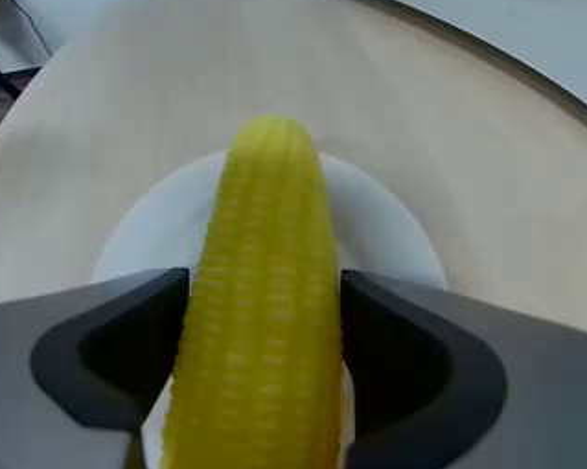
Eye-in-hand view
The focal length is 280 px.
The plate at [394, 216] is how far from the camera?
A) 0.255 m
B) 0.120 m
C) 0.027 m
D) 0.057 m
B
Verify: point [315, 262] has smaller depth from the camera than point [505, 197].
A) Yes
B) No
A
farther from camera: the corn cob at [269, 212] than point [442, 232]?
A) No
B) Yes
A
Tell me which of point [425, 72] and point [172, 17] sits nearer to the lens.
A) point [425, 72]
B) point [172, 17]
A
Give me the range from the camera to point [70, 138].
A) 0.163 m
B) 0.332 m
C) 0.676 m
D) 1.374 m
A
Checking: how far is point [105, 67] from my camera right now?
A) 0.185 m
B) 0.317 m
A
